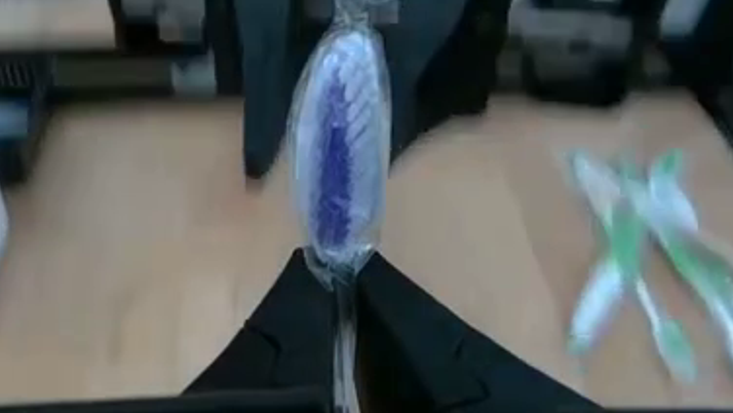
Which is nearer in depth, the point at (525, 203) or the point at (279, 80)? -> point at (279, 80)
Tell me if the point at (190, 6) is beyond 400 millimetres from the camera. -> no
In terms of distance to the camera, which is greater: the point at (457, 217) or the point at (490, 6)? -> point at (457, 217)
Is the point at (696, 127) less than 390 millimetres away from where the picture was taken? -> no
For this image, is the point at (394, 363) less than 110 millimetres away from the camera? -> yes
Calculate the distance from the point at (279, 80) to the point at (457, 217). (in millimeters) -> 300
